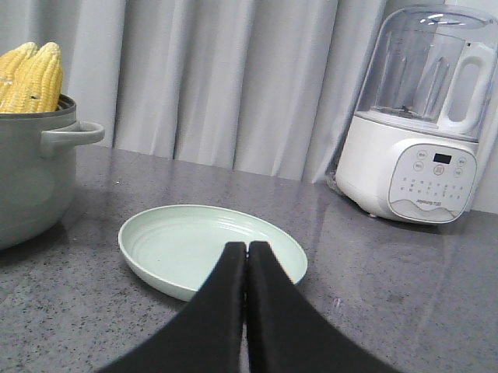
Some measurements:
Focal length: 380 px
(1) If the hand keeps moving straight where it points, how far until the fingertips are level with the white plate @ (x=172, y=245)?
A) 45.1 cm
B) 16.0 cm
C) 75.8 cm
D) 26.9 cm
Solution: D)
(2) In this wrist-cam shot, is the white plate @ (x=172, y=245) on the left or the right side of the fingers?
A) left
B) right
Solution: A)
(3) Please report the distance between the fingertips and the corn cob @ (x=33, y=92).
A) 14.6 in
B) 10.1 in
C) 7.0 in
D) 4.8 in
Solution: A)
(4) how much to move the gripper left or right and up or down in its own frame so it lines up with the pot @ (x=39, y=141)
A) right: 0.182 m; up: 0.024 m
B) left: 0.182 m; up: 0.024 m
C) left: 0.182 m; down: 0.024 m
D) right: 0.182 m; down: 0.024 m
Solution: C)
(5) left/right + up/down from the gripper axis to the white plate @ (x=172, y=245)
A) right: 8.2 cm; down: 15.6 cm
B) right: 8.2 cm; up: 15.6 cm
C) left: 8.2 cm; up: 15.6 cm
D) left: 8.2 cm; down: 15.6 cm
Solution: D)
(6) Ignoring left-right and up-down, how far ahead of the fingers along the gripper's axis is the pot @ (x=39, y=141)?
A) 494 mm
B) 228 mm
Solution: B)
